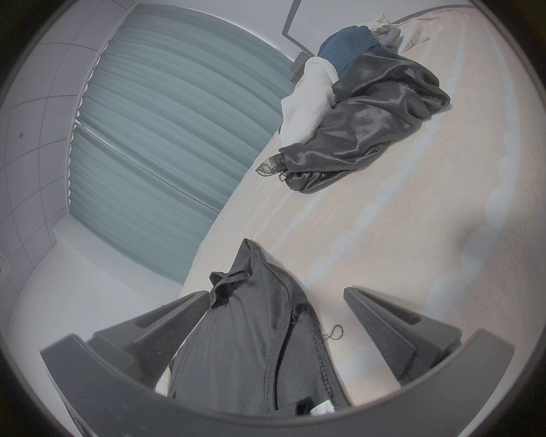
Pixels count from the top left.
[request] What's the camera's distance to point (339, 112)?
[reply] 5.4 in.
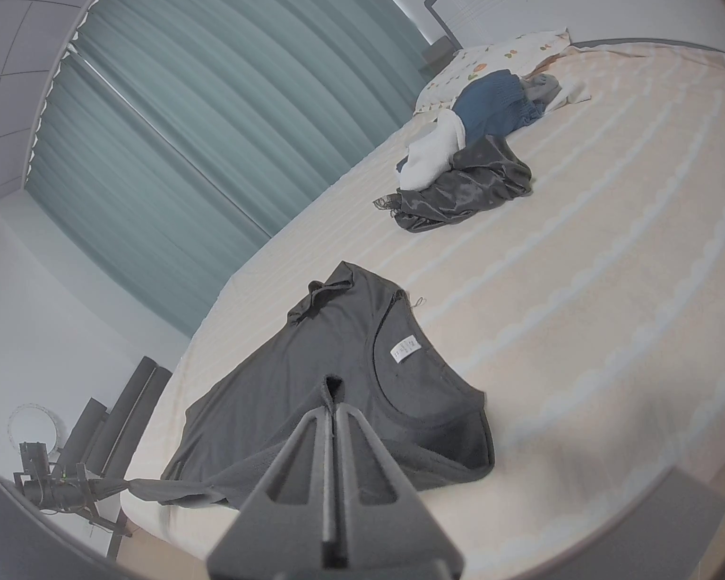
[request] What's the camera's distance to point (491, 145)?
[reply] 11.8 in.
